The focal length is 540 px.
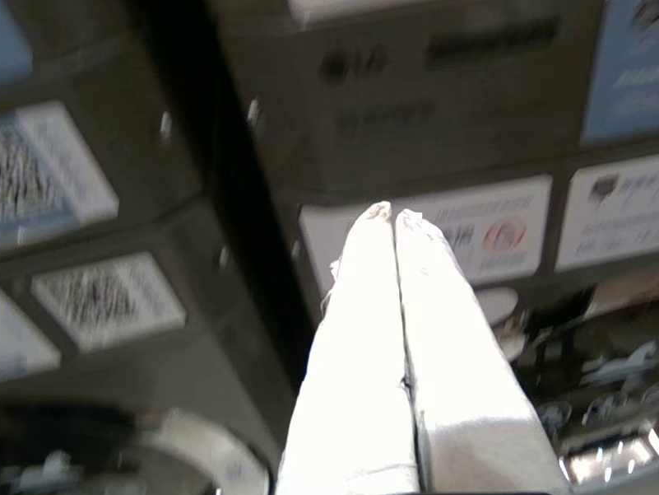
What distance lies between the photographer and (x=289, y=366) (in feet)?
1.996

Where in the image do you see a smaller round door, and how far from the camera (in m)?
(647, 380), 0.668 m

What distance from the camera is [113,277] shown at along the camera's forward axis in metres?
0.434

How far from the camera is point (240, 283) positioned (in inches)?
19.43

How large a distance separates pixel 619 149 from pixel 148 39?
0.328m

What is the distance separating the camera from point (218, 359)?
0.532 meters

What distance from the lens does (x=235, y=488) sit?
725 millimetres

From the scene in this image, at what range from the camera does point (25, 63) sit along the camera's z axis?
310 mm

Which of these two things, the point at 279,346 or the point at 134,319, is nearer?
the point at 134,319

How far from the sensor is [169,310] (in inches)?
18.55

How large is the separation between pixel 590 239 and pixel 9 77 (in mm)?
432

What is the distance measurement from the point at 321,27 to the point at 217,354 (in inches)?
13.17

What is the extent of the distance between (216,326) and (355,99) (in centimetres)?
26.3

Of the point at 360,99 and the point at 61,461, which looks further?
the point at 61,461

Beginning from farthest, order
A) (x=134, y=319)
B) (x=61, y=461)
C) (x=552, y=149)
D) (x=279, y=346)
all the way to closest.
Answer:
(x=61, y=461) > (x=279, y=346) > (x=134, y=319) > (x=552, y=149)

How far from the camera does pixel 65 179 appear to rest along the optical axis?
366 mm

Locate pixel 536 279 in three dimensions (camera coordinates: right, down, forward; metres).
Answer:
(0.184, 0.029, 0.475)

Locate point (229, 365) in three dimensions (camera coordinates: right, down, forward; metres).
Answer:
(-0.101, 0.119, 0.542)
